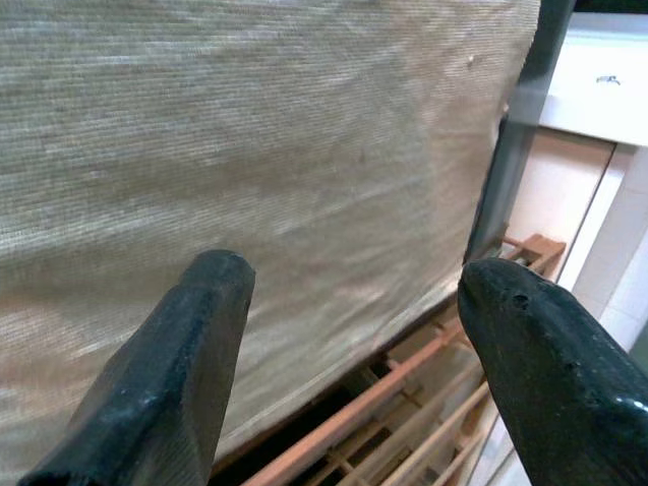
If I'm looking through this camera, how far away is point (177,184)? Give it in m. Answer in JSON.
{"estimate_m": 0.136}
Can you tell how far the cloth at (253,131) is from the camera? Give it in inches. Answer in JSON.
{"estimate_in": 5.8}
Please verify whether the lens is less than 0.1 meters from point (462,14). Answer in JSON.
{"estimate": false}
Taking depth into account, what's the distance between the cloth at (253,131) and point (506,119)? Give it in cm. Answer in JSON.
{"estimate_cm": 22.1}
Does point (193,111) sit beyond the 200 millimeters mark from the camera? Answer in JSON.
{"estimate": false}
